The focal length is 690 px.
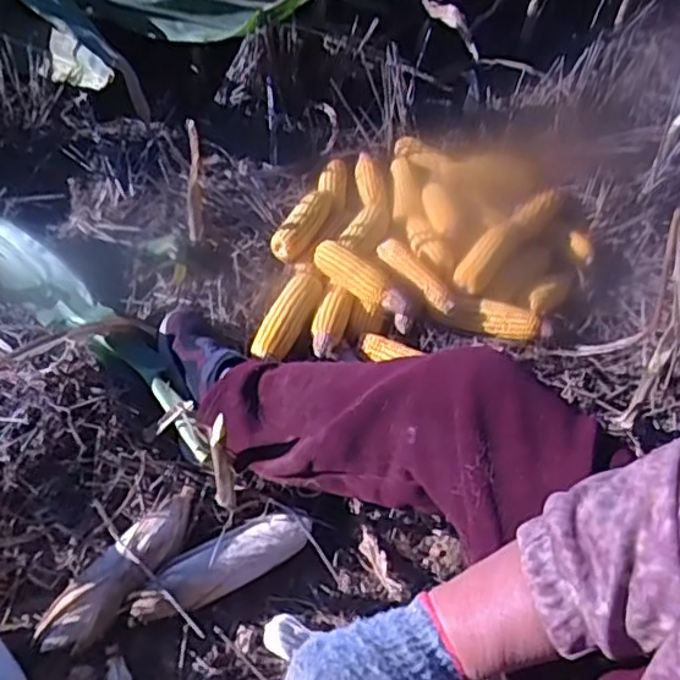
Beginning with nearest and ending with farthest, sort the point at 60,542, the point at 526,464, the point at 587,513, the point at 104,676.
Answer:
the point at 587,513, the point at 526,464, the point at 104,676, the point at 60,542

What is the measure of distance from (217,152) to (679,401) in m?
0.98

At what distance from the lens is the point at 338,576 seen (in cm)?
86.1

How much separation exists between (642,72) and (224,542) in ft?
4.85

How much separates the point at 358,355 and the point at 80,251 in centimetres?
51.6

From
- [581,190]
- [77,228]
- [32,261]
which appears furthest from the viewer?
[581,190]

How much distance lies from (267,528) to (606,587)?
542 millimetres

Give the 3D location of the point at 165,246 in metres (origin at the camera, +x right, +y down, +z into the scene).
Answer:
(-0.299, -0.161, 1.177)

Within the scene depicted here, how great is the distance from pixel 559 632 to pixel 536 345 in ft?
2.35

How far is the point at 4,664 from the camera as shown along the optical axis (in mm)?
724

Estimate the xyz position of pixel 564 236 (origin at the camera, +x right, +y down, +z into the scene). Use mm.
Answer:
(410, -189, 1251)

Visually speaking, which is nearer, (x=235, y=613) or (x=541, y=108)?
(x=235, y=613)

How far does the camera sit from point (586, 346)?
1049 mm

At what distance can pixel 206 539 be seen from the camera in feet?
2.76

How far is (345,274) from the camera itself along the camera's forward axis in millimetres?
1080

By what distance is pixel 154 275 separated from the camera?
1118mm

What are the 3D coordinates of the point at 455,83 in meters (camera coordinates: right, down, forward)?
(0.271, -0.600, 1.606)

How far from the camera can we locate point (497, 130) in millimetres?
1544

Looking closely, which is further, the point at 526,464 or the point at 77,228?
the point at 77,228

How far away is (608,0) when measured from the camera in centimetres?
179.7

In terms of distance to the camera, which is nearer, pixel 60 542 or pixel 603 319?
pixel 60 542

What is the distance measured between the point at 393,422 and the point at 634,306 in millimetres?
736

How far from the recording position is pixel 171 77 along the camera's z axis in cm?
150.2
